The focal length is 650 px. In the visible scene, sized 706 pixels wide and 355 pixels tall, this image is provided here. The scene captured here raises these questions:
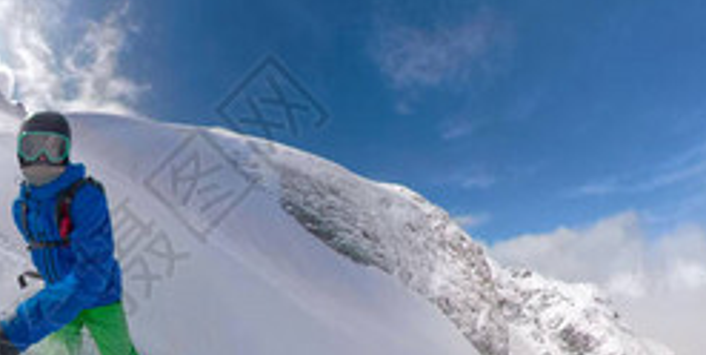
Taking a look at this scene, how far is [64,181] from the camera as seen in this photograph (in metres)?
3.19

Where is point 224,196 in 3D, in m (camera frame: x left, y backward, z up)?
(2.58, -13.08, -0.37)

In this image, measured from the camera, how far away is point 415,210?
19632 millimetres

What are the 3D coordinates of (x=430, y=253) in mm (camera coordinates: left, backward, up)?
(-1806, -17843, -1977)

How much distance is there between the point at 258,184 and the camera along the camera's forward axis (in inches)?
583

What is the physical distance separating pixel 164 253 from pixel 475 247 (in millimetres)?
15020

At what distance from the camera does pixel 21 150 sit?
306 cm

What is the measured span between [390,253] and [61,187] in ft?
43.0

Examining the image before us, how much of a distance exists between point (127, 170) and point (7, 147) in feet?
11.9

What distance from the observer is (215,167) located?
14.5 m

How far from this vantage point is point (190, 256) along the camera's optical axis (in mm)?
7292

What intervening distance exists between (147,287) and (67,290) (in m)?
3.08

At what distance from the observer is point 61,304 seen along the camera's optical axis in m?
2.89

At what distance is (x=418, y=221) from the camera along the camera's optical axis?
19066 mm

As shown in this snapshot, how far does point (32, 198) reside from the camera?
125 inches

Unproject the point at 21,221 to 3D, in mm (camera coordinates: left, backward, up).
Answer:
(1774, -3233, -232)
